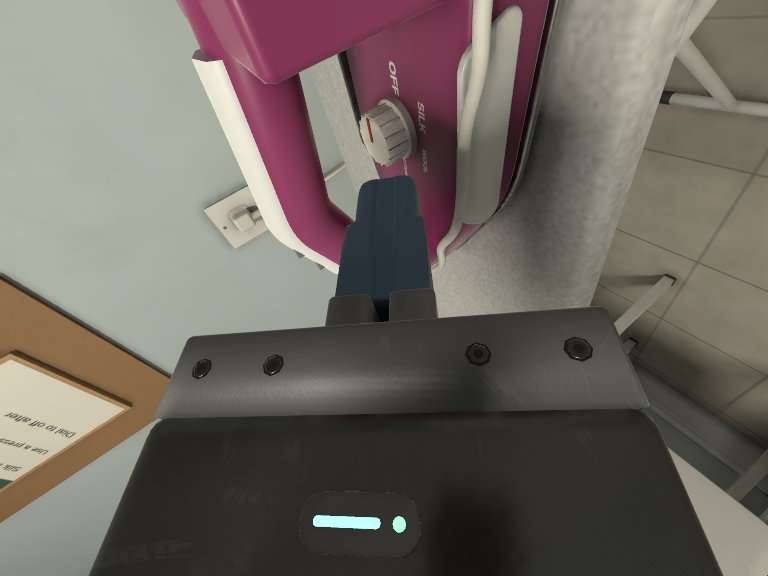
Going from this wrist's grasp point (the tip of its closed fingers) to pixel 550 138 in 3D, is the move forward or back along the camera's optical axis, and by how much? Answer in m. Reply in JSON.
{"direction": "forward", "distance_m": 0.040}

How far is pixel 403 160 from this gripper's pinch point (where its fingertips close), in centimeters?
9.9

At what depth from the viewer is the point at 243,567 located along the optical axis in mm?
49

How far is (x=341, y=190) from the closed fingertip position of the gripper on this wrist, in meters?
0.53

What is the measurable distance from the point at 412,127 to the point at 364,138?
3.2 centimetres

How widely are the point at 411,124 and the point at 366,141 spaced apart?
0.102ft

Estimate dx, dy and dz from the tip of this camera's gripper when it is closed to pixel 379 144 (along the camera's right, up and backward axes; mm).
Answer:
(-7, 52, -51)

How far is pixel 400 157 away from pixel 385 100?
0.101 ft

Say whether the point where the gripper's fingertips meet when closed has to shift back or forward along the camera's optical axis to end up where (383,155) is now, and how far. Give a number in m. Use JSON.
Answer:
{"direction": "forward", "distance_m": 0.055}

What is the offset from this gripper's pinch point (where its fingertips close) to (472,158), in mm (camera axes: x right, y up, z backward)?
(39, 35, -29)

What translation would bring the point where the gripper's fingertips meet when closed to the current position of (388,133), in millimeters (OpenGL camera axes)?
(-2, 55, -45)

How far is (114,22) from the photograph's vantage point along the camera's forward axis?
36.4 centimetres

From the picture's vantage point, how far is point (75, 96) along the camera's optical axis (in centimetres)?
37.8

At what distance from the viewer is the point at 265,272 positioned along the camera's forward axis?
638 mm

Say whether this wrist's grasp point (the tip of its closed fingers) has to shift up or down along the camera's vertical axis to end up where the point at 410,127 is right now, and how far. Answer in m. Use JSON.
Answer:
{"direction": "up", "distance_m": 0.059}

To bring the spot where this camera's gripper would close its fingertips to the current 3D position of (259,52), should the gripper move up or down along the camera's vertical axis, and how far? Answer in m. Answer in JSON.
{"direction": "up", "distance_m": 0.036}

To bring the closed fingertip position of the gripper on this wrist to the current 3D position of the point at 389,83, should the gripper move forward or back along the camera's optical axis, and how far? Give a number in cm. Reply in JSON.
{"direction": "forward", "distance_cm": 4.5}

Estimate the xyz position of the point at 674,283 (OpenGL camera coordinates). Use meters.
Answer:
(0.992, 0.015, -1.094)

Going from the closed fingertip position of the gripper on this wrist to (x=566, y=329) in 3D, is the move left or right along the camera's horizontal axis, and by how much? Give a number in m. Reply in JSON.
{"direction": "right", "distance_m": 0.030}

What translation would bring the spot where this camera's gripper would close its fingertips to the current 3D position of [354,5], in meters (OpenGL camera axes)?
(-0.013, 0.053, 0.036)
